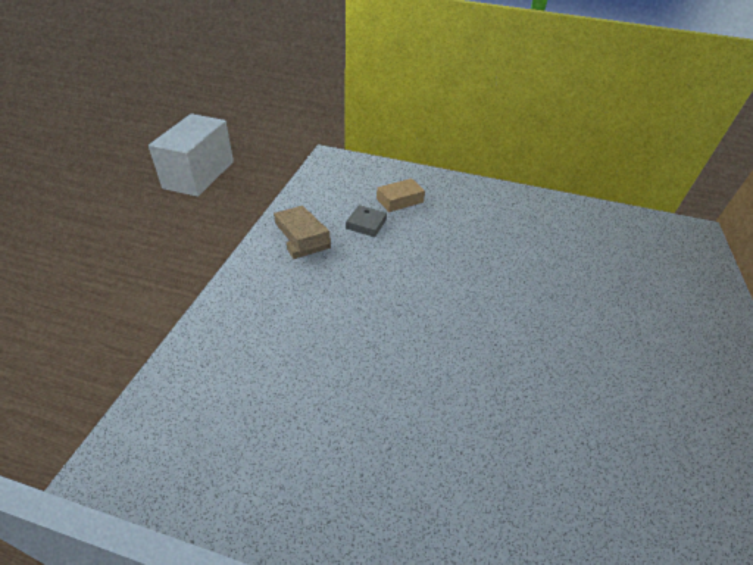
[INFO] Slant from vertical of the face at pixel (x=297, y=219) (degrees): 78°
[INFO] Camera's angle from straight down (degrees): 45°
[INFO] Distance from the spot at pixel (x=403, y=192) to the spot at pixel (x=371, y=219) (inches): 4 inches
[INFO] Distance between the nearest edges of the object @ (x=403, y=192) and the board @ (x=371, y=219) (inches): 1 inch
